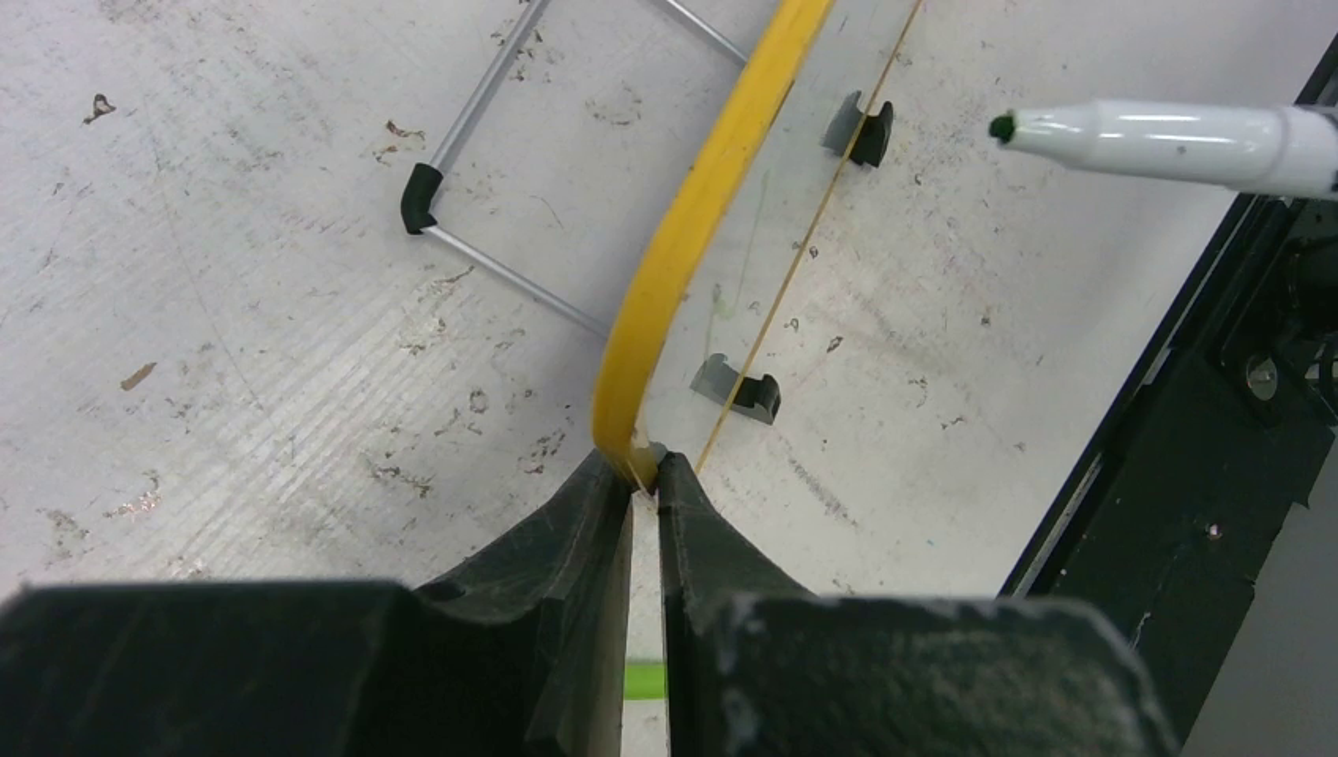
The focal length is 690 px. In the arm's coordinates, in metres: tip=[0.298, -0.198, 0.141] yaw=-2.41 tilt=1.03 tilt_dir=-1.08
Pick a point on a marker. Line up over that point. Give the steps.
Marker: pixel (1261, 150)
Where the gripper would land: (536, 459)
Offset right in the picture ≈ 0.043 m
Offset up in the picture ≈ 0.037 m
Picture right, in the arm's axes = (cos(yaw), sin(yaw)) = (cos(-2.41), sin(-2.41)) = (-0.744, -0.668)
Picture up, in the arm's axes = (-sin(yaw), cos(yaw)) = (0.668, -0.744)
Move = offset right * picture right + offset up * picture up = 0.043 * (-0.744, -0.668) + 0.037 * (0.668, -0.744) = (-0.007, -0.056) m
Goal = tip + move = (0.298, -0.198) + (-0.007, -0.056) = (0.291, -0.254) m
Length of the move = sqrt((-0.007)^2 + (-0.056)^2) = 0.056 m
Lined up before the move (within 0.02 m)? 0.056 >= 0.02, so no
